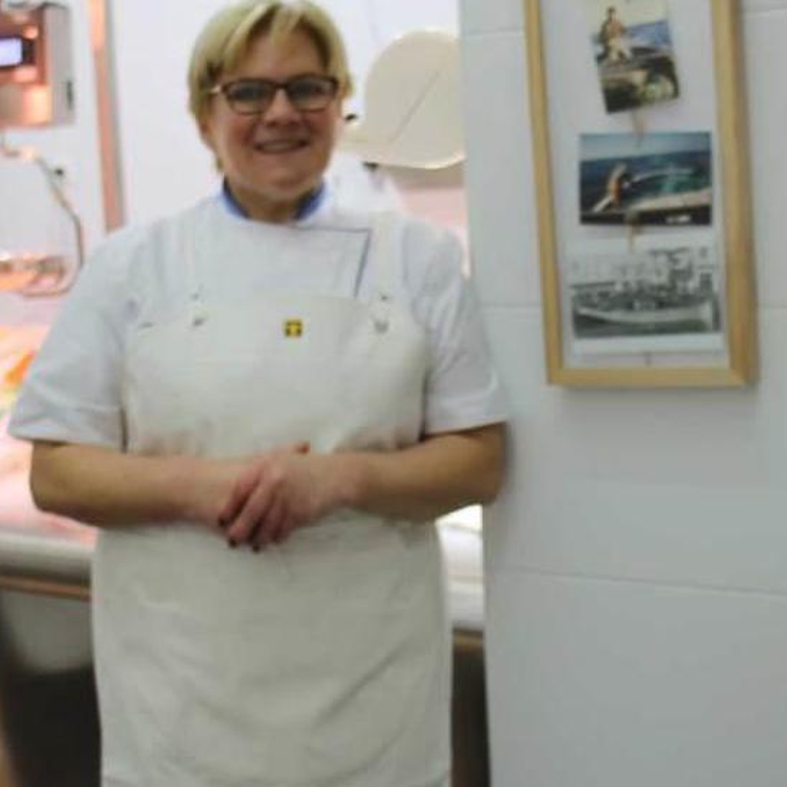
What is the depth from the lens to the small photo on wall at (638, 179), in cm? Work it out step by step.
Edge pixels: (578, 180), (714, 180)
Physical size across the line of sight ≈ 16.3 cm
Size in the image = 714 − 578 = 136 px
Focal length ≈ 1580 px
Depth = focal length × physical size / size in the image = 1580 × 16.3 / 136 = 189.4 cm
